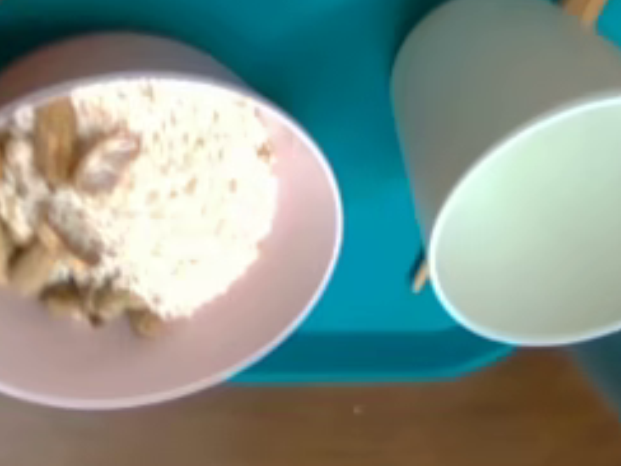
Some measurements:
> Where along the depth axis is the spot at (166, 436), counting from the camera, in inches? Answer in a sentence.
The distance between the camera and the spot at (166, 436) comes out to 14.2 inches.
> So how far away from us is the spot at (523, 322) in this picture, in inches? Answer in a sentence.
The distance from the camera to the spot at (523, 322) is 9.0 inches.
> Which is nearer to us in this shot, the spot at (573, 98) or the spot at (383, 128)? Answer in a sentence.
Comparing how far the spot at (573, 98) and the spot at (383, 128) are from the camera, the nearer is the spot at (573, 98).
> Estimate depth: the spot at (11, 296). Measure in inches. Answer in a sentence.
The spot at (11, 296) sits 9.8 inches from the camera.
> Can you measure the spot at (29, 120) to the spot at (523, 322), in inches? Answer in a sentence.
A string stretched from the spot at (29, 120) to the spot at (523, 322) would measure 5.7 inches.
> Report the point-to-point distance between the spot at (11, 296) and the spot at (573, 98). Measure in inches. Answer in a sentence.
Between the spot at (11, 296) and the spot at (573, 98), the distance is 6.7 inches.
